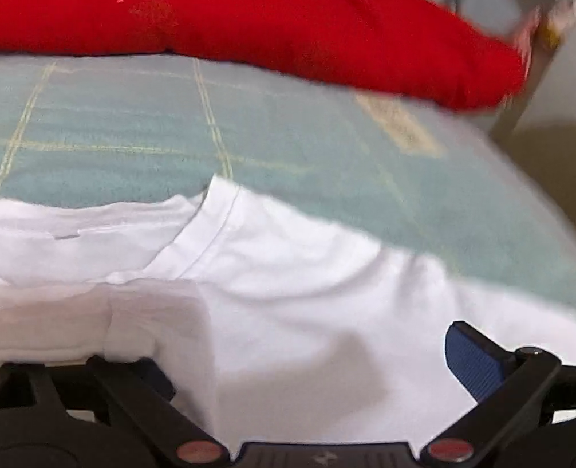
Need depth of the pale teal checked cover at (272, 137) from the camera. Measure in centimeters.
33.9 cm
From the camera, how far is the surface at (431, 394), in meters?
0.179 m
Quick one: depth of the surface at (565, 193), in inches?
51.0 in
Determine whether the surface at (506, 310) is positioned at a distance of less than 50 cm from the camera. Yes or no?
yes
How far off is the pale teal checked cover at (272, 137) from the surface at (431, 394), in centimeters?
23.3 cm
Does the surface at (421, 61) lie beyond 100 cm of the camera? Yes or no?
no
